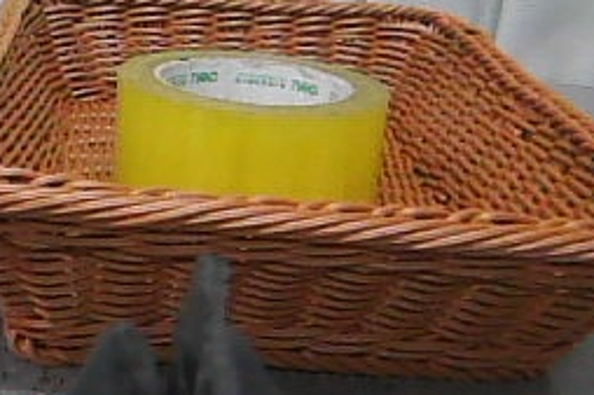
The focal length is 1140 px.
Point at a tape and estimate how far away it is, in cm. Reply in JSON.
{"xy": [251, 125], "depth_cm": 41.8}
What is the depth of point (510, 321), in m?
0.34
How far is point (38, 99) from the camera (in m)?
0.54
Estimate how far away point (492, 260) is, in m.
0.32
